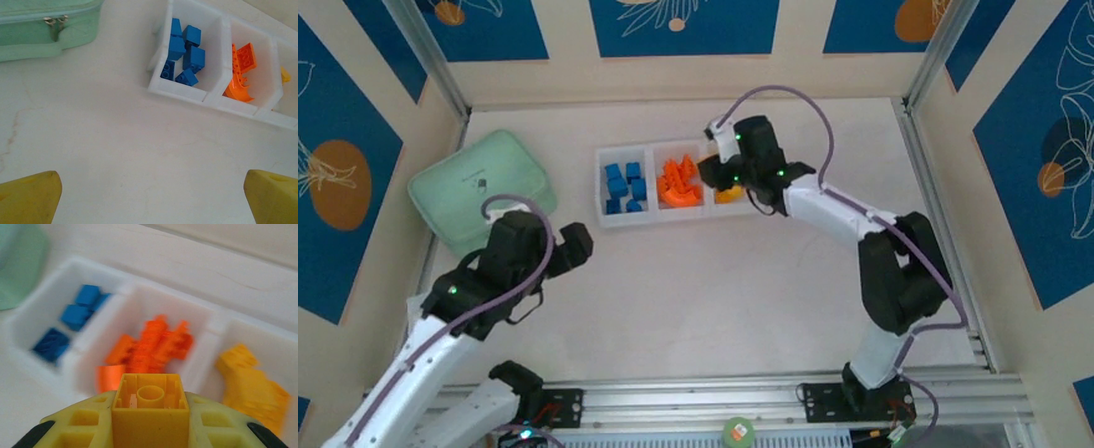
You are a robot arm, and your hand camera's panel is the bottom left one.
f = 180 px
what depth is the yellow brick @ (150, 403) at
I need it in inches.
It's 3 in away.
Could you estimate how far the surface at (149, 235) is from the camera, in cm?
Looks like 40 cm.
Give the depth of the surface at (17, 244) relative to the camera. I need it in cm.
It's roughly 33 cm from the lens.
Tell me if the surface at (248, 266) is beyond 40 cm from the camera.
Nope
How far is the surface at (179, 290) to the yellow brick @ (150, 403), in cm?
Roughly 27 cm in a straight line.
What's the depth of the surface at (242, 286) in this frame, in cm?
The depth is 31 cm.
